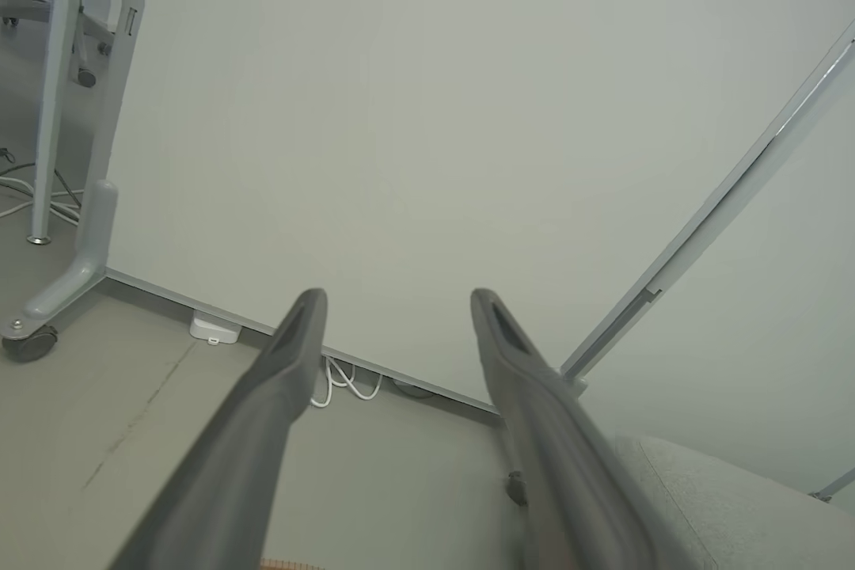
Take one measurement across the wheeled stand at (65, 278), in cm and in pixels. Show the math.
Physical span: about 28.8 cm
Edge pixels: (15, 358), (116, 201)
Span in the image = sqrt((116 - 15)^2 + (358 - 201)^2) = 187 px
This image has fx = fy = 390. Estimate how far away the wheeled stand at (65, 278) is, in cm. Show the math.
Distance from the camera = focal length * physical span / span in the image = 390 * 28.8 / 187 = 60.1 cm
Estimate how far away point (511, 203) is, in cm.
70.1
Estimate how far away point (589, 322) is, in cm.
84.0
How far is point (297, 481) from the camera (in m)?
0.635
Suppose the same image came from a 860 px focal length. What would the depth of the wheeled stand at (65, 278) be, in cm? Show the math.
Distance from the camera = focal length * physical span / span in the image = 860 * 28.8 / 187 = 132.4 cm
